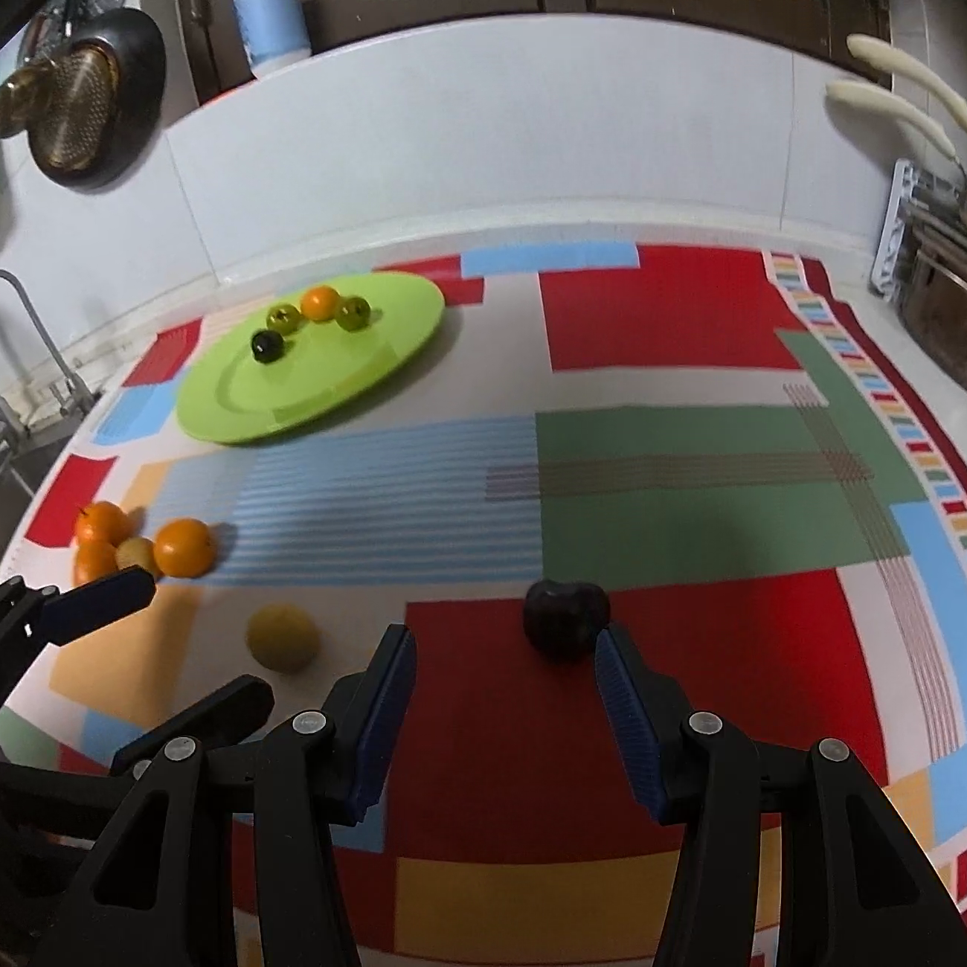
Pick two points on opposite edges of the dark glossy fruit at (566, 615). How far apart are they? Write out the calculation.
True size ≈ 2.7 cm
Endpoints: (562, 660), (569, 583)
Apparent size = √((569 - 562)² + (660 - 583)²) = 77 px
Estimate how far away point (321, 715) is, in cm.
7.7
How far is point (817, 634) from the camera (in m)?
0.15
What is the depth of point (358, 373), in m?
0.27
